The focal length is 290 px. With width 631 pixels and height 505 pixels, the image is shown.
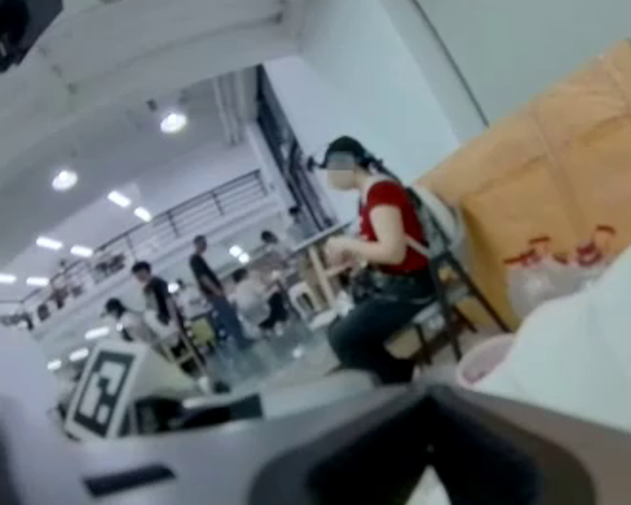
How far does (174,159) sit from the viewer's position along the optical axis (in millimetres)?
6436

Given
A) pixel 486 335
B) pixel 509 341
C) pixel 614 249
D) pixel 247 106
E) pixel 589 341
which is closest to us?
pixel 589 341

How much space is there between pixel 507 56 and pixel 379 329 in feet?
4.426

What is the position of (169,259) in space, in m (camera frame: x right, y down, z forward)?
(-3.070, 0.145, 6.236)

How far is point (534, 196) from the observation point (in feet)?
2.820

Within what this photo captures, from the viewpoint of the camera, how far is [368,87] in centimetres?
168.0

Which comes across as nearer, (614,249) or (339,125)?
(614,249)

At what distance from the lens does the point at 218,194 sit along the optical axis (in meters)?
6.490

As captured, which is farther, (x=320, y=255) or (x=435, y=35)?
(x=320, y=255)

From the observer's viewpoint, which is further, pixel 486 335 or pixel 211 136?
pixel 211 136

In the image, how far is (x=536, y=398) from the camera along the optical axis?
403mm

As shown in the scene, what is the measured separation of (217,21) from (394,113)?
5.690 ft

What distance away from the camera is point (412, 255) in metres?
1.124

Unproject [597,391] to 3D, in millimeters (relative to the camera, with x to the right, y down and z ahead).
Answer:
(471, 266, 315)

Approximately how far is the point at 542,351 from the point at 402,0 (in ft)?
5.863

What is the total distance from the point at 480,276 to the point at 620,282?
113.0 centimetres

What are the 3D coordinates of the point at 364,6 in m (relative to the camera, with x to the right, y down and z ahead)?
(0.160, -1.388, 1.339)

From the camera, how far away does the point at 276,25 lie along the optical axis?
2282mm

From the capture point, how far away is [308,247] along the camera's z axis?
2.395 meters

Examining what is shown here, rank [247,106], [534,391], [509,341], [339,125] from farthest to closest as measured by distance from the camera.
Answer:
[247,106] → [339,125] → [509,341] → [534,391]

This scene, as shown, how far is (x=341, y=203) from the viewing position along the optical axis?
3.011 meters

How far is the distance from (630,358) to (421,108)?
140.9 cm

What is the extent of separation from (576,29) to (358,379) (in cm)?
129.7
